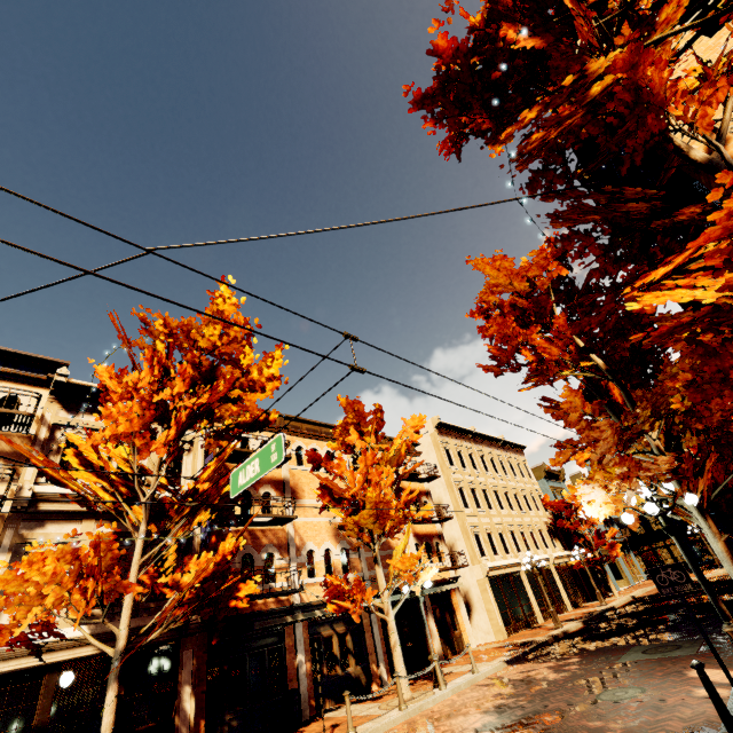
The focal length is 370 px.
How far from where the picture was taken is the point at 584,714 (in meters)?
7.49

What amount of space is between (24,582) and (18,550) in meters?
4.91

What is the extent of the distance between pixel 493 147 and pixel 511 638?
2373 centimetres

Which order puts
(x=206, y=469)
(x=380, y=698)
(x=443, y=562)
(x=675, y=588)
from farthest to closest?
(x=443, y=562)
(x=380, y=698)
(x=206, y=469)
(x=675, y=588)

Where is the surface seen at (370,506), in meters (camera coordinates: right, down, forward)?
(0.14, 4.96, 12.97)

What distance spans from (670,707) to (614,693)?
5.55 feet

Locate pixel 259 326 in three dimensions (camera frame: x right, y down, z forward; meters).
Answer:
(-2.77, -1.02, 9.47)

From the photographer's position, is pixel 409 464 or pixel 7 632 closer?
pixel 7 632

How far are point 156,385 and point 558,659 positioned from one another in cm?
1605

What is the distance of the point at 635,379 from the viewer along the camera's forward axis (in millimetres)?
14977

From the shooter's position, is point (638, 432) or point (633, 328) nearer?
point (638, 432)

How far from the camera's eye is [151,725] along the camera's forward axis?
1014 cm

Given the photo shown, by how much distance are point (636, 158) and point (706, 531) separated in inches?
340

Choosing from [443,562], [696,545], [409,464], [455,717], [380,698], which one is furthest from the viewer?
[696,545]

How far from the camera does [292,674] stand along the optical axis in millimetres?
13273

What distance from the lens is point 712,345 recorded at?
2891mm

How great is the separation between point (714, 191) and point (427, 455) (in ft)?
87.0

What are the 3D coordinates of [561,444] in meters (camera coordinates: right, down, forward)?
(6.24, 2.51, 11.70)

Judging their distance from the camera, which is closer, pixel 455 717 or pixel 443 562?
pixel 455 717

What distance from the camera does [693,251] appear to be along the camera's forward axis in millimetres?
3920

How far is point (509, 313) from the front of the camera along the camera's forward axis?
11086mm

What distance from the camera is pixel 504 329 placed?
9.32 meters

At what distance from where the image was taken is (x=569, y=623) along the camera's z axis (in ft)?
65.6
